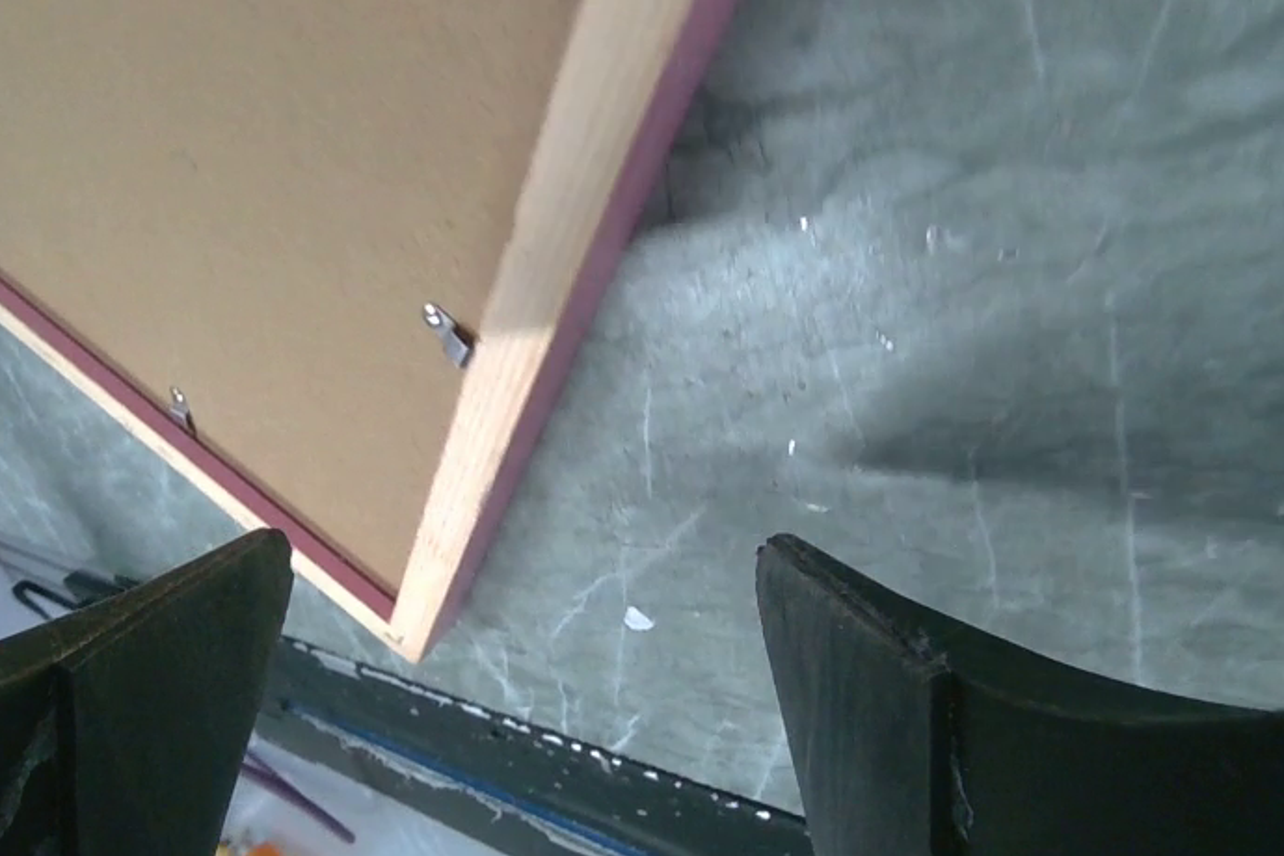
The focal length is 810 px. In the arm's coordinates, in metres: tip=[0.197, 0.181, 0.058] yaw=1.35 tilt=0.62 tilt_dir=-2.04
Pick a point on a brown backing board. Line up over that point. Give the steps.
Brown backing board: pixel (192, 175)
Where the gripper would land: (653, 408)
Error right in the image ≈ -0.145 m
Error up in the image ≈ 0.021 m
Image right, in the arm's axes = (cos(yaw), sin(yaw)) = (cos(1.35), sin(1.35)) = (0.219, 0.976)
Image up, in the arm's axes = (-sin(yaw), cos(yaw)) = (-0.976, 0.219)
Move = error right · image right + error up · image up = -0.145 · (0.219, 0.976) + 0.021 · (-0.976, 0.219) = (-0.052, -0.137) m
Target = tip + move = (0.197, 0.181) + (-0.052, -0.137) = (0.145, 0.044) m
Distance to move = √((-0.052)² + (-0.137)²) = 0.147 m
Lined up to begin with (within 0.02 m)? 0.147 ≥ 0.02, so no
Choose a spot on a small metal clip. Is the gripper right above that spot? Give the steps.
Small metal clip: pixel (454, 335)
Where the gripper would land: (653, 408)
Error right in the image ≈ -0.054 m
Error up in the image ≈ 0.000 m
Image right, in the arm's axes = (cos(yaw), sin(yaw)) = (cos(1.35), sin(1.35)) = (0.219, 0.976)
Image up, in the arm's axes = (-sin(yaw), cos(yaw)) = (-0.976, 0.219)
Move = error right · image right + error up · image up = -0.054 · (0.219, 0.976) + 0.000 · (-0.976, 0.219) = (-0.012, -0.053) m
Target = tip + move = (0.197, 0.181) + (-0.012, -0.053) = (0.185, 0.128) m
Distance to move = √((-0.012)² + (-0.053)²) = 0.054 m
Lined up (within 0.02 m)? 0.054 ≥ 0.02, so no
